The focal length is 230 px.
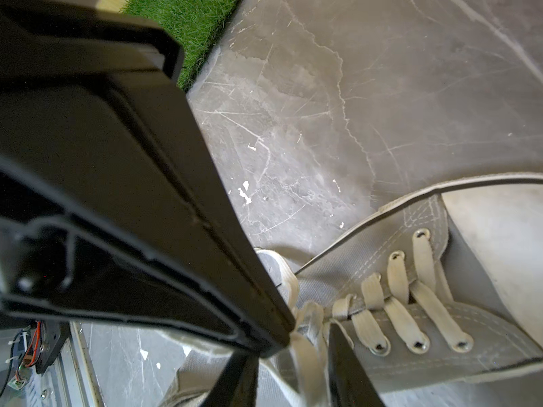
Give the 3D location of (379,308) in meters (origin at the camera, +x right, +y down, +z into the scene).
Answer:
(0.053, 0.048, 0.108)

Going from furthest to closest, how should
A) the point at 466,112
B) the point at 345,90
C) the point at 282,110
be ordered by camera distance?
the point at 282,110 > the point at 345,90 > the point at 466,112

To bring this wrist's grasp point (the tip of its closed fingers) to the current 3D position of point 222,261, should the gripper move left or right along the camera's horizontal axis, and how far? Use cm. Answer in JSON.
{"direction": "left", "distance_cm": 2.1}

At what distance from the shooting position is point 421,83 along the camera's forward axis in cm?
16.7

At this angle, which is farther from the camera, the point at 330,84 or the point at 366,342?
the point at 330,84

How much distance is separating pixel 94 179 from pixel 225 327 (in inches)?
2.20

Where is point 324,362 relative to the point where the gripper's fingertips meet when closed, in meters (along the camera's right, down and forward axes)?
(0.016, 0.014, 0.004)

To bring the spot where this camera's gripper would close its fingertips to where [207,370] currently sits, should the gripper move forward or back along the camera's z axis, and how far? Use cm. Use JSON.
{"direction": "forward", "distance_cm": 6.3}

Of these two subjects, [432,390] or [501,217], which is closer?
[501,217]

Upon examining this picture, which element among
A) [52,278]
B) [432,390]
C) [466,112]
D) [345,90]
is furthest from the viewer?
[345,90]

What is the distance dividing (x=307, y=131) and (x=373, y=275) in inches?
5.43

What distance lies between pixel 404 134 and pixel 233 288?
16.5 cm

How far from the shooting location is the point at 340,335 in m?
0.08

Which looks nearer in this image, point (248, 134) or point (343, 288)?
point (343, 288)

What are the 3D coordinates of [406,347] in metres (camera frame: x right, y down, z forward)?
(0.061, 0.061, 0.099)

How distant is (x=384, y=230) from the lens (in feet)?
0.43

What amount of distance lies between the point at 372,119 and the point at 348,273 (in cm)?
11.8

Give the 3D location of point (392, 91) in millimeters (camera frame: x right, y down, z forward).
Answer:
(98, -84, 178)

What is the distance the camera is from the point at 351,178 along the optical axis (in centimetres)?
17.9

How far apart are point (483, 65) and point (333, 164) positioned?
118mm

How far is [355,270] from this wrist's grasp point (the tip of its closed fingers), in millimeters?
61

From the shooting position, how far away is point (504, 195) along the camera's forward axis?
0.320ft

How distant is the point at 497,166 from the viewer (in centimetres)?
13.0

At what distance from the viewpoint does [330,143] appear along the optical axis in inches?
7.73

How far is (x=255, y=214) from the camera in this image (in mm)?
222

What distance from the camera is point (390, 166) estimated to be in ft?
0.54
